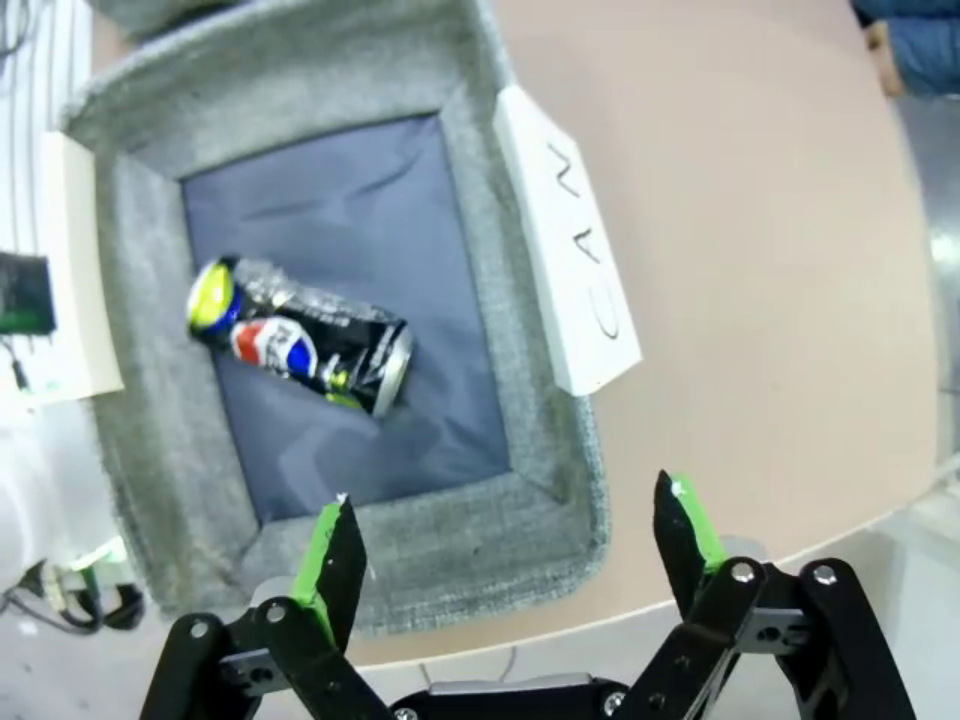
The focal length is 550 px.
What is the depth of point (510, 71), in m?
0.200
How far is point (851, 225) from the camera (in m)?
0.326
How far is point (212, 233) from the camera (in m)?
0.290
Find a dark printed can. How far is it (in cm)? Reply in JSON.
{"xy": [345, 348], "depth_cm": 26.3}
